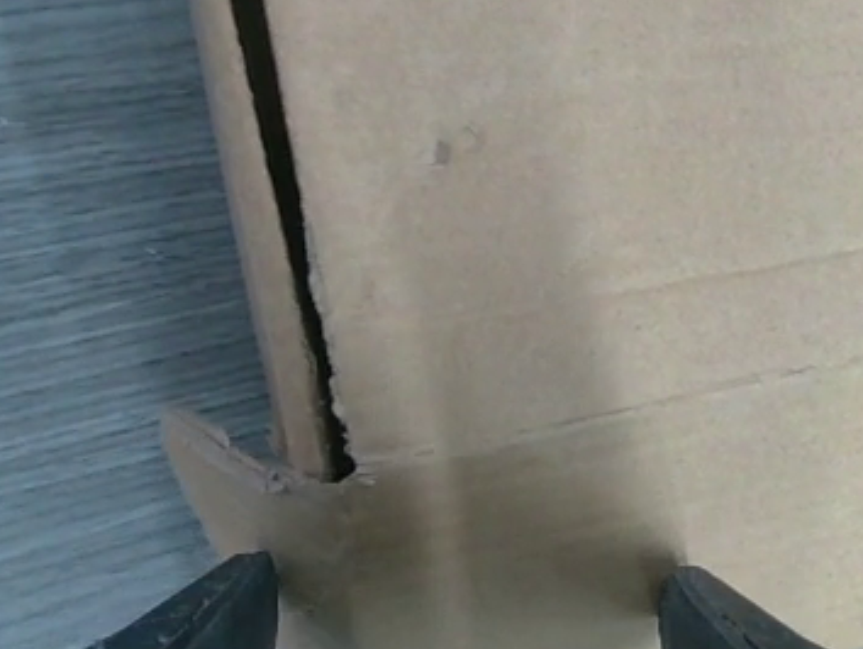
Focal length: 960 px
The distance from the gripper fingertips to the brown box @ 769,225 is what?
6.9 centimeters
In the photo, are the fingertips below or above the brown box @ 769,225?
below
